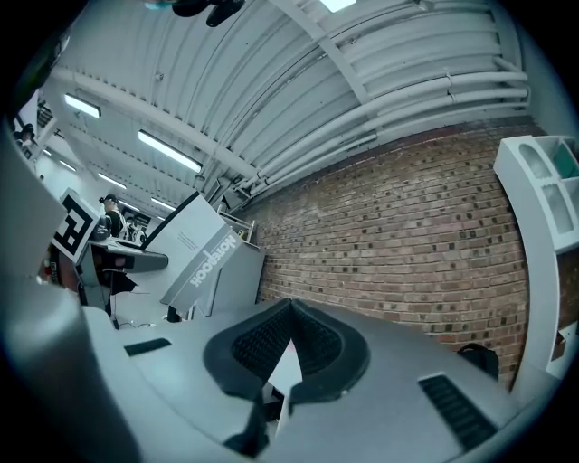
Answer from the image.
Query: Tell me: the spot at pixel 273,138 or the spot at pixel 346,184, which is nearer the camera?
Result: the spot at pixel 346,184
Query: Compute the depth difference, the spot at pixel 293,227 minus the spot at pixel 170,253.
Result: about 4.6 ft
Query: From this vantage point, how far off is the spot at pixel 284,240?
Result: about 5.3 ft
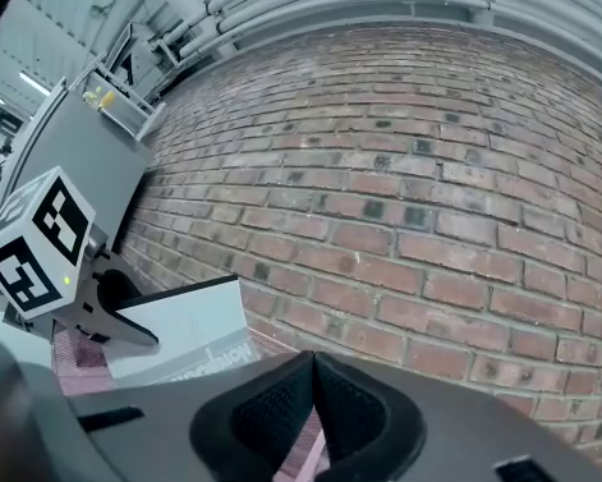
Query: Tell me: the spot at pixel 251,211 or the spot at pixel 262,275, which is nearer the camera?
Result: the spot at pixel 262,275
Query: Compute the depth difference, the spot at pixel 284,108 minus the spot at pixel 336,217.
Result: about 0.7 ft
Query: From this vantage point, how far off is the spot at pixel 284,358?
Result: about 0.3 ft
